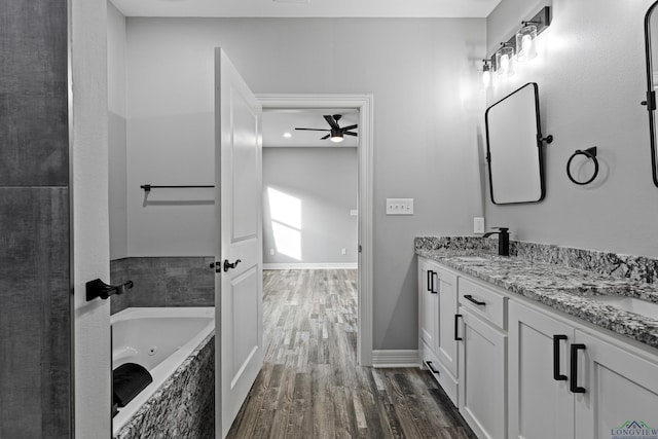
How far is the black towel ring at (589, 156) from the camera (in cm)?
174.8
